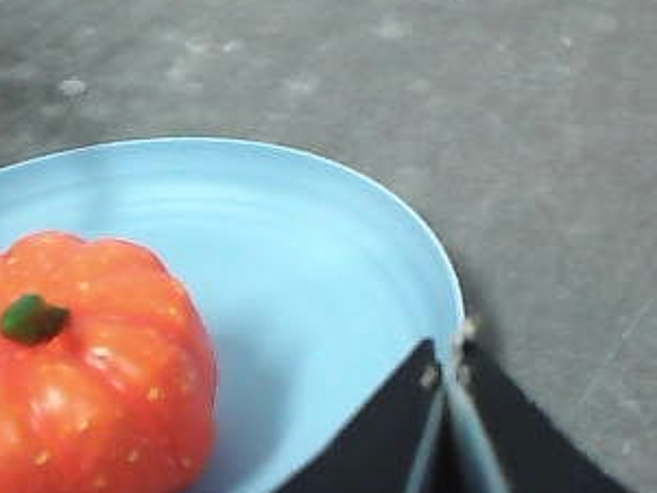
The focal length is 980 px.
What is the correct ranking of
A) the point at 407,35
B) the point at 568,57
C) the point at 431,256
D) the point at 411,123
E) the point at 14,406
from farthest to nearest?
the point at 407,35
the point at 568,57
the point at 411,123
the point at 431,256
the point at 14,406

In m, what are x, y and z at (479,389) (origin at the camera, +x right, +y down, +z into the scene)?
(0.017, 0.016, 0.112)

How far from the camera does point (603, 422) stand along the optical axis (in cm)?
26.7

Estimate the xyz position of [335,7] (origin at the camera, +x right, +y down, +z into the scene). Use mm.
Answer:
(3, -120, 488)

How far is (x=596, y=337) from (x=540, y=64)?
0.562 feet

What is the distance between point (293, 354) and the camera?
29.8 centimetres

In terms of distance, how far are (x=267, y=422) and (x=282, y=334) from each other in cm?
3.4

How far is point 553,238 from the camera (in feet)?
1.083

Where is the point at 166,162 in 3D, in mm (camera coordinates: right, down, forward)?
(-56, -30, 354)

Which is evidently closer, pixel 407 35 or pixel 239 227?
pixel 239 227

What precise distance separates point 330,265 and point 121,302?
95 millimetres

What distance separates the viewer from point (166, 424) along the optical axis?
0.232 meters

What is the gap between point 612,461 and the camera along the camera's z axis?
25.7cm

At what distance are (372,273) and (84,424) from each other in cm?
11.8

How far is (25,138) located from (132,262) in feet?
0.593

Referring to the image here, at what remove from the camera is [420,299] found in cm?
29.7

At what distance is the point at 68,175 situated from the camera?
0.353m

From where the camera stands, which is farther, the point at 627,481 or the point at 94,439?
the point at 627,481

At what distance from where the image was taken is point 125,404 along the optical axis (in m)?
0.225

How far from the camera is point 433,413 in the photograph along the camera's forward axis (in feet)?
0.350

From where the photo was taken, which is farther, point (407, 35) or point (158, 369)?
point (407, 35)

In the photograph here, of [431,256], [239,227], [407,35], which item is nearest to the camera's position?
[431,256]
